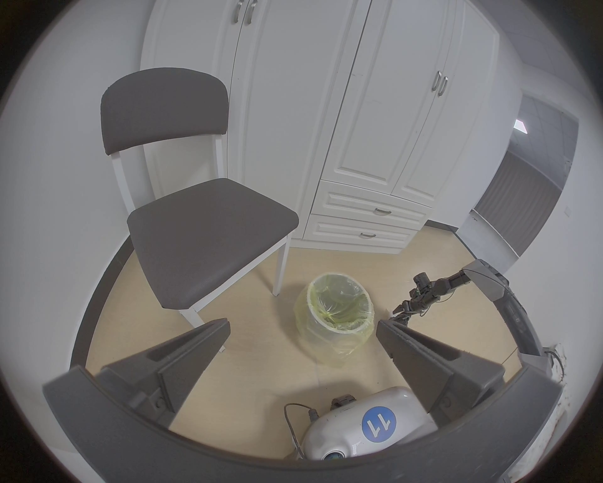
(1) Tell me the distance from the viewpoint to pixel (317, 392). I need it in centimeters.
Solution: 45.8 centimetres or so.
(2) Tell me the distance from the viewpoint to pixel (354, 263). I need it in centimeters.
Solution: 100.0 centimetres or so.
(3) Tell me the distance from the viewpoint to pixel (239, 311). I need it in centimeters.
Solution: 63.5 centimetres or so.
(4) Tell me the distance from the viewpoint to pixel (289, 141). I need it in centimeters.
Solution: 56.8 centimetres or so.
